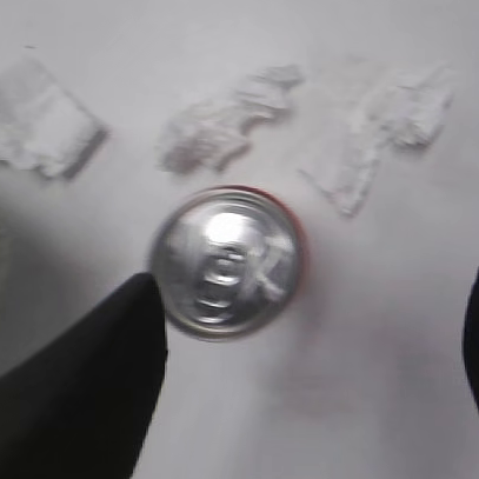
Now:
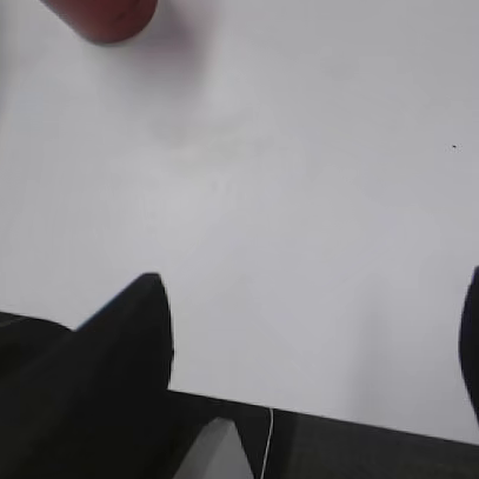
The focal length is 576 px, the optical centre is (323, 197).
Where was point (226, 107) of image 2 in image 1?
[328, 375]
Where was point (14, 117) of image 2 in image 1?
hidden
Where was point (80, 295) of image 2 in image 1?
out of view
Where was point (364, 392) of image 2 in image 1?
out of view
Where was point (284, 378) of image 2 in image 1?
out of view
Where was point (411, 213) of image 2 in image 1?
out of view
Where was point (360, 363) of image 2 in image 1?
out of view
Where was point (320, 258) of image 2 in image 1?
out of view
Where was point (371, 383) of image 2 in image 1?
out of view
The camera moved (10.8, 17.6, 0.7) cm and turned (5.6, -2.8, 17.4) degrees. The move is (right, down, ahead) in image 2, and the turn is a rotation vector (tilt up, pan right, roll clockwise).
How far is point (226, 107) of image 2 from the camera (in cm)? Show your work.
Match in image 1: (328, 375)
Lens distortion: small
Without the rotation = (328, 375) rotated by (-5.6, 2.8, -17.4) degrees = (420, 424)
Disparity in y = 424 − 107 = 317 px
Pixels from centre = 424 − 197 = 227 px
Depth = (focal length × move down − pixels from centre × move ahead) ÷ disparity = (576 × 17.6 − 227 × 0.7) ÷ 317 = (10137.6 − 158.9) ÷ 317 = 9978.7 ÷ 317 = 31.5 cm
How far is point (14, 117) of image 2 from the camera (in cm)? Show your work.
Match in image 1: hidden, so can't triangulate
Depth ≈ 31.8 cm
